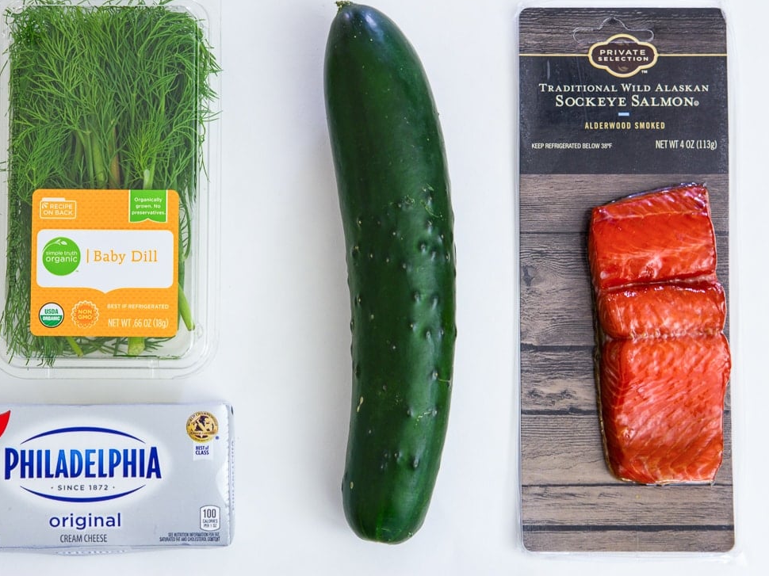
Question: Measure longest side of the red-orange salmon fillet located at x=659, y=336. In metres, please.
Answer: 0.125 metres or so.

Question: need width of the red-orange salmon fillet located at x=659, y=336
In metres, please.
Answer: About 0.053 metres, judging by the image.

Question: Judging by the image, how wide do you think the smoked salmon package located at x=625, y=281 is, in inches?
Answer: 3.6 inches wide.

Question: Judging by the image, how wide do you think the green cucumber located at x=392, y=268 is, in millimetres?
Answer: 44 millimetres or so.

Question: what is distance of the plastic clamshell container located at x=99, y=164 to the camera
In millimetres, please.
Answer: 457 millimetres, roughly.

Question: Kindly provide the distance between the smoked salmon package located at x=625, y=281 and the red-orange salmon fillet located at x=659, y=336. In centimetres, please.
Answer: Roughly 2.8 centimetres in a straight line.

